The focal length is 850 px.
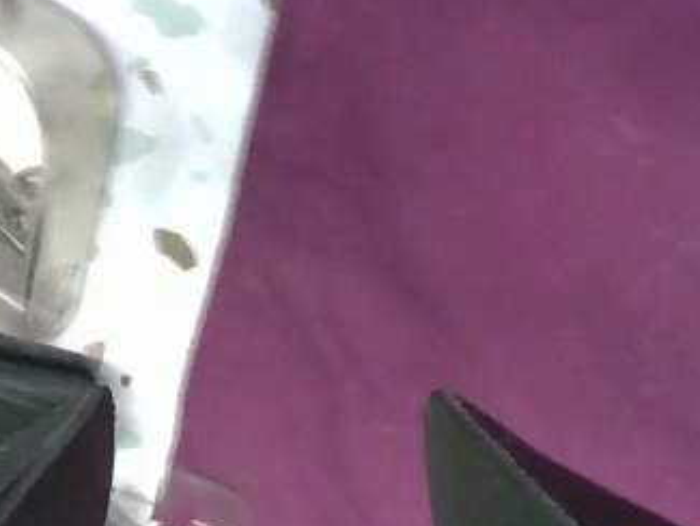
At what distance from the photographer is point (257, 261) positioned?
284 mm

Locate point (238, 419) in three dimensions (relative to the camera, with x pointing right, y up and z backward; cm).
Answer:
(-4.4, -6.1, -32.5)

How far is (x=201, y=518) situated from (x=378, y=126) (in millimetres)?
213

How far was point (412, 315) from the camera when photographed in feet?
0.878

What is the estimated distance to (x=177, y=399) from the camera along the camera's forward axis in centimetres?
34.2

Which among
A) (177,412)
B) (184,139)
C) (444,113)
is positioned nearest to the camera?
(444,113)

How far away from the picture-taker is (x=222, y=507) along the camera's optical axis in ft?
1.175

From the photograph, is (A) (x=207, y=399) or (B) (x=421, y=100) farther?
(A) (x=207, y=399)

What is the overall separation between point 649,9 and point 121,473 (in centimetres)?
29.8

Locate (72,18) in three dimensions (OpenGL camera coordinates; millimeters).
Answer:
(-91, 80, -274)

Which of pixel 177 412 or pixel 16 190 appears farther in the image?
pixel 177 412

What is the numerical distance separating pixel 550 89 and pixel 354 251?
0.078 metres

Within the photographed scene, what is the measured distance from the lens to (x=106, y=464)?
0.134 meters

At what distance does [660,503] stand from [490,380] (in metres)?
0.063

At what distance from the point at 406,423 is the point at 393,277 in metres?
0.057

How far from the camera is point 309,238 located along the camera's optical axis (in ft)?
0.887

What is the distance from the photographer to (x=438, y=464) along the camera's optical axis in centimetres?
14.0

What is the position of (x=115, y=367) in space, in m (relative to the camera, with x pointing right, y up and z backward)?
(-0.099, -0.044, -0.350)

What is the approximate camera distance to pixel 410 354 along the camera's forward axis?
0.903 feet

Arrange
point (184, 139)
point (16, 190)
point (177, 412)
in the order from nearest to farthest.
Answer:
1. point (184, 139)
2. point (16, 190)
3. point (177, 412)

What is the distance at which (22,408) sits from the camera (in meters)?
0.163

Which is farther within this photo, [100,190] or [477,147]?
[100,190]

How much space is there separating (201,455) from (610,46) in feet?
0.750
